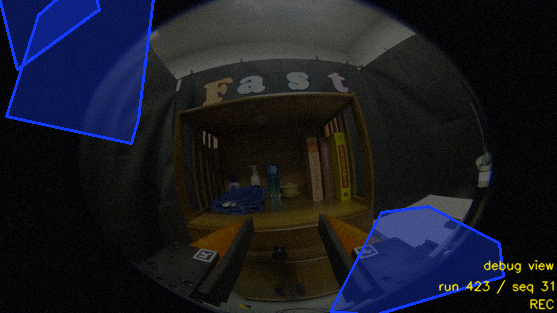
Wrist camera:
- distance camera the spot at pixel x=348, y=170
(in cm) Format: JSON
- {"value_cm": 46.4}
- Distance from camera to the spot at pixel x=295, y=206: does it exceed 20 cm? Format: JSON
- {"value": true}
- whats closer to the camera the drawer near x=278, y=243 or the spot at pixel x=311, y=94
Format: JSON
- {"value": "drawer near x=278, y=243"}
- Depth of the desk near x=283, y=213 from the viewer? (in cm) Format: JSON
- {"value_cm": 42.4}
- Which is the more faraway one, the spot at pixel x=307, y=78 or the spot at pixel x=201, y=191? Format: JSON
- {"value": "spot at pixel x=307, y=78"}
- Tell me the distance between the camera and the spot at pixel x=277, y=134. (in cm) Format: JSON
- {"value_cm": 71.2}
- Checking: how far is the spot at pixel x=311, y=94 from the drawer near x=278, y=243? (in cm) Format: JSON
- {"value_cm": 48.5}
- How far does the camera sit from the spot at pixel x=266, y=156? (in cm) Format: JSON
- {"value_cm": 70.2}
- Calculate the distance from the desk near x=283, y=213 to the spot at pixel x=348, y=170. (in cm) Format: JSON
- {"value_cm": 27.8}
